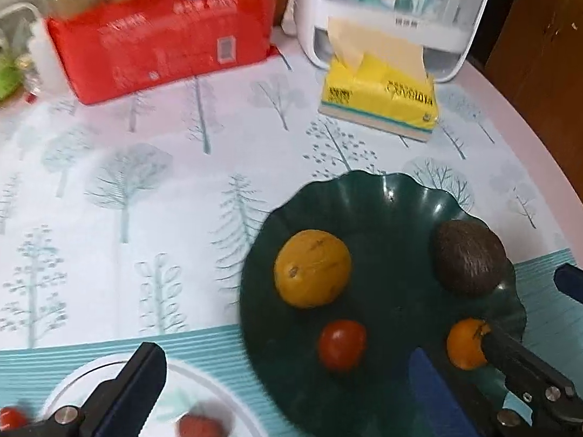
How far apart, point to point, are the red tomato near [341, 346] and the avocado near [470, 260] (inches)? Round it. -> roughly 5 inches
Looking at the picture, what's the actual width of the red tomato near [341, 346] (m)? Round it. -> roughly 0.03 meters
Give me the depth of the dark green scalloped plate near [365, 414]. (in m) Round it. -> roughly 0.21 meters
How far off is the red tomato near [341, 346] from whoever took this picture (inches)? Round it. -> roughly 8 inches
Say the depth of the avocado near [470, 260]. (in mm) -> roughly 222 millimeters
